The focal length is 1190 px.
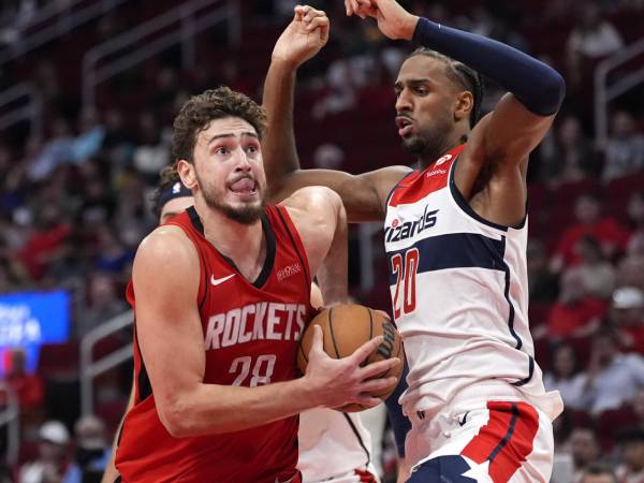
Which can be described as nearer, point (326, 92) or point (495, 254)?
point (495, 254)

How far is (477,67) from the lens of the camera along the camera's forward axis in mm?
4465

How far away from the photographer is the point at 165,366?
13.8 ft

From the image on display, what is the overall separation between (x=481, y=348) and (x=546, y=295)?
6923 mm

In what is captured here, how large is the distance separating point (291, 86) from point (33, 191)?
13260 millimetres

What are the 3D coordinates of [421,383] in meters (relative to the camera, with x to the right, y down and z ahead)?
(0.38, 0.55, 4.62)

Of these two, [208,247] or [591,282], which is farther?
[591,282]

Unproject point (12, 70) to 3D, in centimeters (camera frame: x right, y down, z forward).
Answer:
(-542, -300, 2091)

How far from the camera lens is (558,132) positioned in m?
13.5

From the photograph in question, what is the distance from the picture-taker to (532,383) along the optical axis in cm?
456

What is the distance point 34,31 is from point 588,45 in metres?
11.6

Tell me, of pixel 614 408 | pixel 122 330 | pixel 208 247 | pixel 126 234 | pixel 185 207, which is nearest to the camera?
pixel 208 247

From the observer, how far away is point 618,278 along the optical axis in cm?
1078

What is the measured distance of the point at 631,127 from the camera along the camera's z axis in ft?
42.0

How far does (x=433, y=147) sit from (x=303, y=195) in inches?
22.4

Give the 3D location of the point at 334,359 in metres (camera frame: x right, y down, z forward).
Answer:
(0.04, 0.42, 4.26)

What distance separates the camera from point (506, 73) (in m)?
4.39

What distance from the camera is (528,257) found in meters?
11.3

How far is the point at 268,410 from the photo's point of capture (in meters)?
4.20

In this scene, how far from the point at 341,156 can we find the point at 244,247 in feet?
35.4

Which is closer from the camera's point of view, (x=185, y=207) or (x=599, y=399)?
(x=185, y=207)

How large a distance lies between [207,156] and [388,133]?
10.8 meters

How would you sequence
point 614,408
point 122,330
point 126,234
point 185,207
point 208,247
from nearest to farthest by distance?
point 208,247
point 185,207
point 614,408
point 122,330
point 126,234
